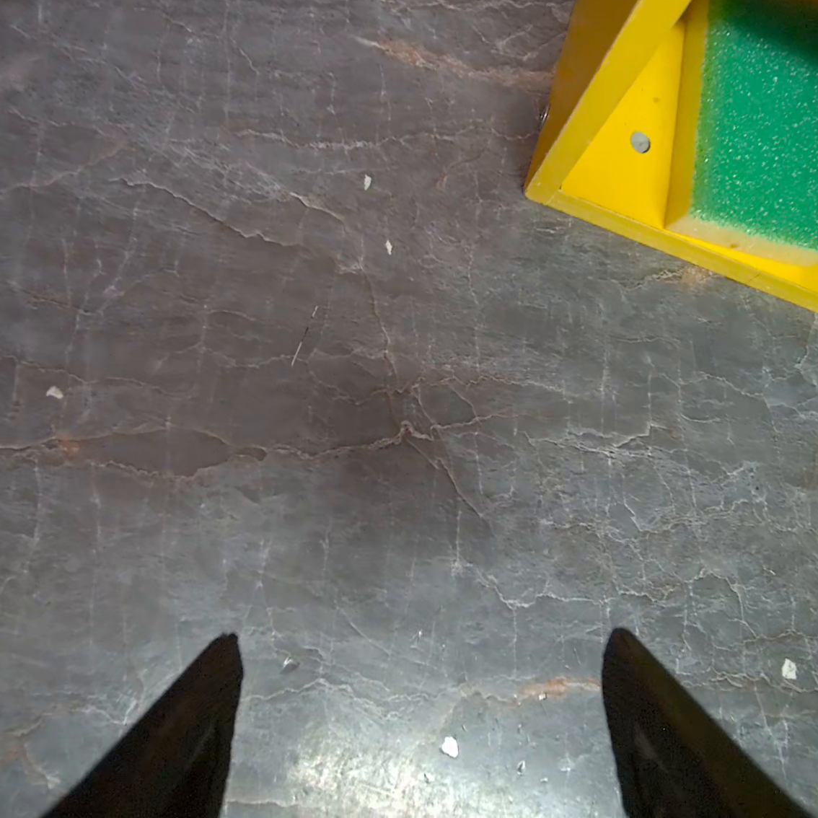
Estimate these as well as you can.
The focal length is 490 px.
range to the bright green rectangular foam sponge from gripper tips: 9.0 in.
